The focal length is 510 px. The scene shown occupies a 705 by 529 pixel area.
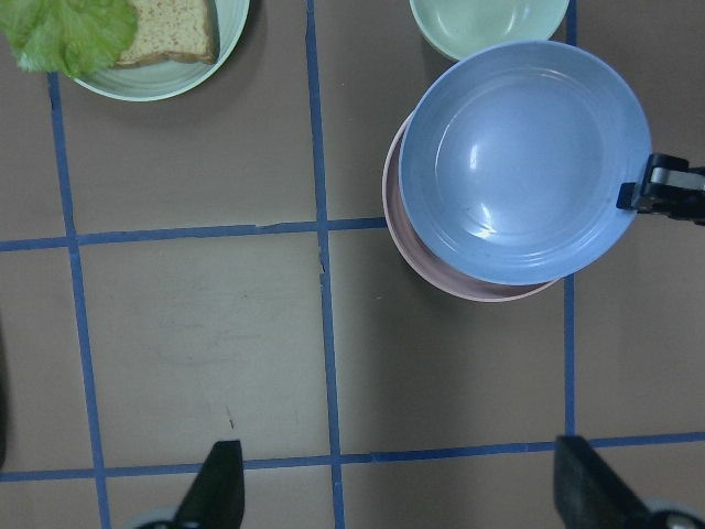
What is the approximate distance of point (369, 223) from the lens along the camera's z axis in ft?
1.627

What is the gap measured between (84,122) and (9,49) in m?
0.094

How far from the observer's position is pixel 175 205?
49.0 centimetres

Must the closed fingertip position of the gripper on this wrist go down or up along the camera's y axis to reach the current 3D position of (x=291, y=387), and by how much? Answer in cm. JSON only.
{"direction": "down", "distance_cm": 6.4}

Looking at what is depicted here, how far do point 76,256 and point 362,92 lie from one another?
31.7cm

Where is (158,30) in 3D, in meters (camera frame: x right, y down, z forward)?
(-0.173, -0.207, 0.447)

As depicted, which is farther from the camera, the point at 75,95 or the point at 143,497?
the point at 143,497

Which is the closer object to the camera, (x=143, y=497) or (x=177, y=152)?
(x=177, y=152)

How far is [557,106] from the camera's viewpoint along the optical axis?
0.411 metres

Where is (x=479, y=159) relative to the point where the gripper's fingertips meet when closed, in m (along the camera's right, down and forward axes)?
(0.092, -0.148, 0.271)

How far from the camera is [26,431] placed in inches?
20.29

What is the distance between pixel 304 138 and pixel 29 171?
263 millimetres

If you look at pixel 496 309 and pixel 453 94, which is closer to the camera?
pixel 453 94

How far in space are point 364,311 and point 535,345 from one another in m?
0.176

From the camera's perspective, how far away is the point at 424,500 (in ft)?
1.743

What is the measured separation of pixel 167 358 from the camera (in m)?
0.508

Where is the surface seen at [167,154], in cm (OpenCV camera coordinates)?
(-17.8, -10.6, 48.4)

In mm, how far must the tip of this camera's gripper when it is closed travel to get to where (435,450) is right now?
394

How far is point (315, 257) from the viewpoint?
1.637ft

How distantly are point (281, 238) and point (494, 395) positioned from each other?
265mm

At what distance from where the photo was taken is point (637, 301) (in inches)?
20.03

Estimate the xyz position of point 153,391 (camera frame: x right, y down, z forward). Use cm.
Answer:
(-20.2, 12.6, 51.2)

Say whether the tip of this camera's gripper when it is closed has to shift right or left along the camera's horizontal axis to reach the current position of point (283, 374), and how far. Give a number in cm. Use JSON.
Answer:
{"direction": "left", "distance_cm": 8.4}

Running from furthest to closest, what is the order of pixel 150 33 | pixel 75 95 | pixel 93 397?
1. pixel 93 397
2. pixel 75 95
3. pixel 150 33

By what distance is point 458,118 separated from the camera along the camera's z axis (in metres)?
0.421

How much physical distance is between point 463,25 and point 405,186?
17.2 centimetres

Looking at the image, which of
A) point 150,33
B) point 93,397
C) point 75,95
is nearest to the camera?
point 150,33
